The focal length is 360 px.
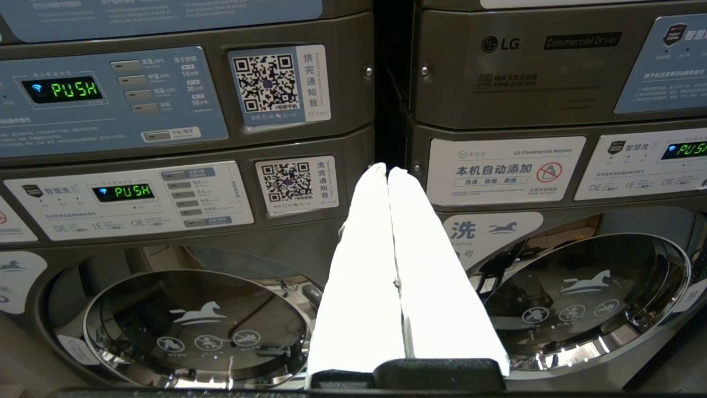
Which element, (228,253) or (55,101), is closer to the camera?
(55,101)

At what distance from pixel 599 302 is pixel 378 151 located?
1.834 feet

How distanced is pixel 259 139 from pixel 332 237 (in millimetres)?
200

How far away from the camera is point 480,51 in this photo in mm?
373

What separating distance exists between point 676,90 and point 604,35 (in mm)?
128

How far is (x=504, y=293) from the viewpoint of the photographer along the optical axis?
674 millimetres

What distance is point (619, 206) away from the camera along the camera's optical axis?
52.4cm

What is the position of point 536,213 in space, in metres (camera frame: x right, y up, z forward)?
(0.268, -0.015, 0.525)

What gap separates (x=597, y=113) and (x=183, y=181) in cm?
50.6

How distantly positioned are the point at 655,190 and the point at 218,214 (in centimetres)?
61.2

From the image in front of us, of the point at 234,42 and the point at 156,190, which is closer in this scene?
the point at 234,42

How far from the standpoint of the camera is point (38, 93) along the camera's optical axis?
1.200 feet

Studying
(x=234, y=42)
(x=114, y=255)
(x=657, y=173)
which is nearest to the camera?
(x=234, y=42)

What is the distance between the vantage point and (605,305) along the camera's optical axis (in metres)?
0.722

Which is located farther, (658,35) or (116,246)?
(116,246)

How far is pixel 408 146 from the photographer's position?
489mm

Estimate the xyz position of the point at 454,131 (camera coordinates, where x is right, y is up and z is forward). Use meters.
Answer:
(0.124, 0.088, 0.441)

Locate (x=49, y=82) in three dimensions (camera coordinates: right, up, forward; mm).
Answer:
(-303, 122, 360)

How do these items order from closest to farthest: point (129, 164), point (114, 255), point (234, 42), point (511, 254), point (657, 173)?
point (234, 42)
point (129, 164)
point (657, 173)
point (114, 255)
point (511, 254)

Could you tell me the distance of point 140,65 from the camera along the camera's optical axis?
35.4 centimetres

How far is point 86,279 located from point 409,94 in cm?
57.6

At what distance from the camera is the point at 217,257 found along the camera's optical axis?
22.08 inches

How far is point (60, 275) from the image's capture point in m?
0.561
